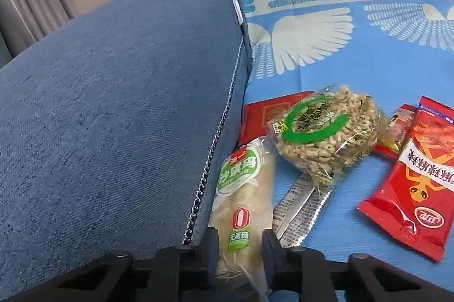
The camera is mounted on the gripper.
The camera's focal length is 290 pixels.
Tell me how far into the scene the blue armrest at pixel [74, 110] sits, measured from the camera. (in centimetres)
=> 11.2 cm
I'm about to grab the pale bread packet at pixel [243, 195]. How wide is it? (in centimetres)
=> 4.1 cm
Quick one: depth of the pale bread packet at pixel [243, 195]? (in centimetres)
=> 18.3 cm
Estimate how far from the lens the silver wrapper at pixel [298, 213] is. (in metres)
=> 0.186 m
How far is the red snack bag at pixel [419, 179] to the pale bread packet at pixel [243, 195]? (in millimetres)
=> 121 mm
